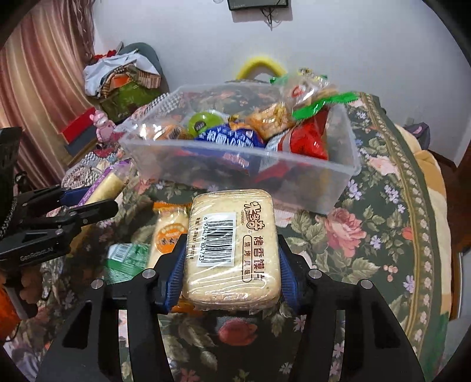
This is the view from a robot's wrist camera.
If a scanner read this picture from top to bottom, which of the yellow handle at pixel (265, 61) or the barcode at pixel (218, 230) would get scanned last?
the barcode
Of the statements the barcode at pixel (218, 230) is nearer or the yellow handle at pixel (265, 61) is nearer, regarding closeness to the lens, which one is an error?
the yellow handle is nearer
